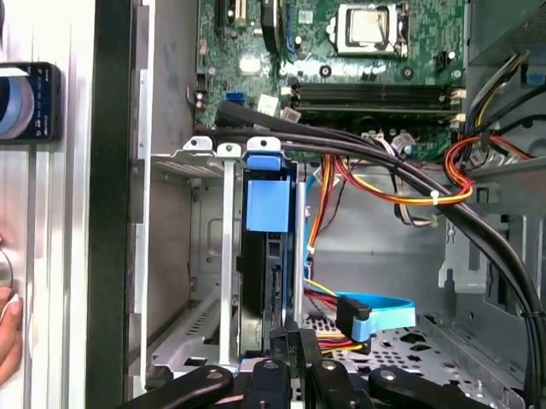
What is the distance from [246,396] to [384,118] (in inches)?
10.02

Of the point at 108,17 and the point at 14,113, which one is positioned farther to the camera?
the point at 14,113

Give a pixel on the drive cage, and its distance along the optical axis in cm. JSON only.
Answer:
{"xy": [191, 247], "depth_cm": 32.8}

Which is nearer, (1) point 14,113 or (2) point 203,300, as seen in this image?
(2) point 203,300

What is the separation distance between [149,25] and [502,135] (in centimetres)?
31.3

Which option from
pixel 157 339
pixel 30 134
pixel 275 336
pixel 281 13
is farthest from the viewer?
pixel 30 134

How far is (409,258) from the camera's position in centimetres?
32.2

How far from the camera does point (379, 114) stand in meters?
0.280

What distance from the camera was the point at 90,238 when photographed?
0.523 feet

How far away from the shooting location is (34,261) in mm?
342

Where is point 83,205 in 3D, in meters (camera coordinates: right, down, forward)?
(-0.192, -0.003, 0.339)

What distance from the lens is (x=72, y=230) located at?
13.38 inches

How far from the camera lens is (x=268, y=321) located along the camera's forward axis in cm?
17.7

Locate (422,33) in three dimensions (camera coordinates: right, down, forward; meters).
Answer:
(0.137, -0.160, 0.305)

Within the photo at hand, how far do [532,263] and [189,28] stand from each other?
322 millimetres

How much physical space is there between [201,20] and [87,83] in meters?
0.133

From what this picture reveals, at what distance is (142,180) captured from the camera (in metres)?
0.165

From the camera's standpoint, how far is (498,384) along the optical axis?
0.191m
